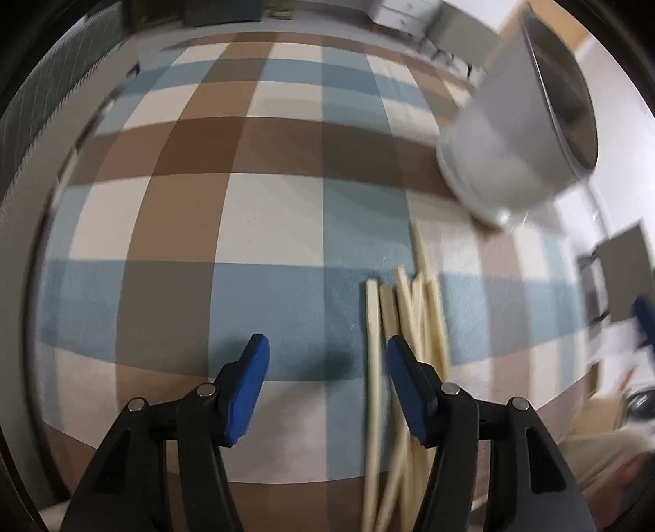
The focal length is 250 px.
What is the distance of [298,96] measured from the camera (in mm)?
187

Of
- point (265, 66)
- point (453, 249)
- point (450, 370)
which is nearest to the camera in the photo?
point (450, 370)

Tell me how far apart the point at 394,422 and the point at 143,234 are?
0.20m

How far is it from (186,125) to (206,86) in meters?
0.07

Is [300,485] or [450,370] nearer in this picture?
[300,485]

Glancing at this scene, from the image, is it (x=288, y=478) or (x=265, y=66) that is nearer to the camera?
(x=288, y=478)

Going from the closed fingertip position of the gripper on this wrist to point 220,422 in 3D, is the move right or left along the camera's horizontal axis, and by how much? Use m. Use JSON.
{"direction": "left", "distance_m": 0.032}

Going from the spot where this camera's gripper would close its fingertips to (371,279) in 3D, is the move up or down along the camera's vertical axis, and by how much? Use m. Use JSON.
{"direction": "up", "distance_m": 0.035}

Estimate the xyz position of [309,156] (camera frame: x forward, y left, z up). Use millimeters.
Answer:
(168, 13, 89)

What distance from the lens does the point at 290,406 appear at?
0.401 ft

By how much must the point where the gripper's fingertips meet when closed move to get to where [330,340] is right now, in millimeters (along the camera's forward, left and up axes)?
(6, -2, 1)

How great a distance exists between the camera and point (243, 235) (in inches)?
5.61

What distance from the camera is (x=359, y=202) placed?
16.4 cm

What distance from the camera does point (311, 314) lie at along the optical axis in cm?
13.8

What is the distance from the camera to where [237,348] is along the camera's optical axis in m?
0.12

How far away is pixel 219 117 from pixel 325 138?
92 millimetres

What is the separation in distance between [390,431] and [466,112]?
0.24m

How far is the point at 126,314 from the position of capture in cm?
11.5

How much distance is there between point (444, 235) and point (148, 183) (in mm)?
221

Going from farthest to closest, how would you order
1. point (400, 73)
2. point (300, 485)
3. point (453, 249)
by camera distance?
point (400, 73), point (453, 249), point (300, 485)

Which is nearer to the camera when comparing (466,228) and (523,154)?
(523,154)

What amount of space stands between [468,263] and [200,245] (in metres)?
0.19

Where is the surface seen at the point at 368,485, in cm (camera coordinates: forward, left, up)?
(11.4, -2.5, -12.5)

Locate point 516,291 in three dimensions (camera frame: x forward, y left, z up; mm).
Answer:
(176, -166, -11)

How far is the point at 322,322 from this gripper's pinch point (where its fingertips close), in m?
0.01

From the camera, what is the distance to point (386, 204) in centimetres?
16.8

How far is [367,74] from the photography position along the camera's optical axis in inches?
8.73
